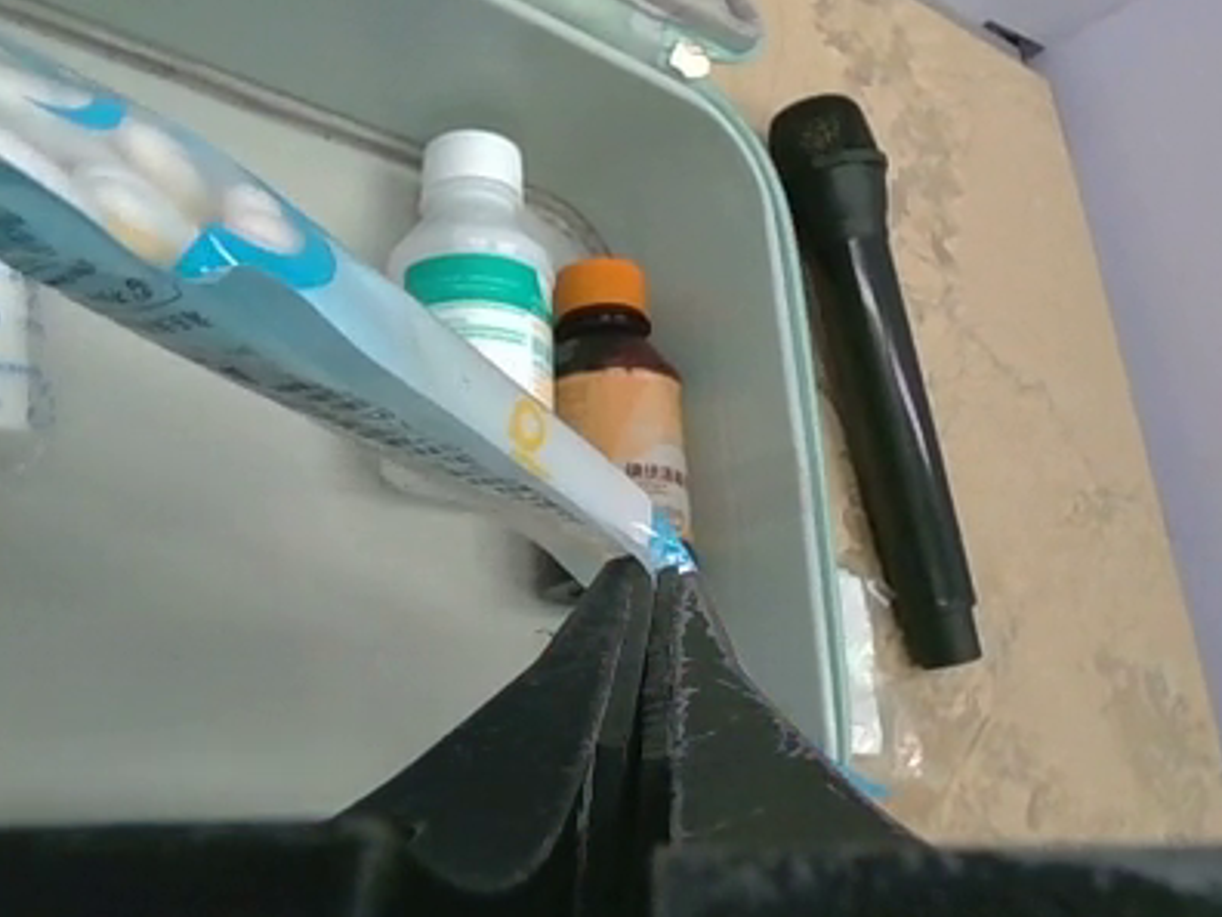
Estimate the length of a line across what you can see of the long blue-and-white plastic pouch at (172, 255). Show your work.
Real size: about 1.7 cm
Edge pixels: (130, 325), (230, 162)
Size in the image = sqrt((230 - 130)^2 + (325 - 162)^2) = 191 px
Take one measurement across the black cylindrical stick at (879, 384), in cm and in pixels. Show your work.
Real size: about 23.2 cm
Edge pixels: (814, 96), (945, 668)
Size in the image = sqrt((945 - 814)^2 + (668 - 96)^2) = 587 px
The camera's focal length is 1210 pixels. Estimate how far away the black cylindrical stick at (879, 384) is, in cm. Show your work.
Depth = focal length * real size / size in the image = 1210 * 23.2 / 587 = 47.8 cm
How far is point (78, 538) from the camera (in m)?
0.264
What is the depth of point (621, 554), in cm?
14.1
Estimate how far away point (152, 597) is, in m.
0.269
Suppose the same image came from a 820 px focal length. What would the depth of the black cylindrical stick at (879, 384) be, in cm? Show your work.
Depth = focal length * real size / size in the image = 820 * 23.2 / 587 = 32.4 cm
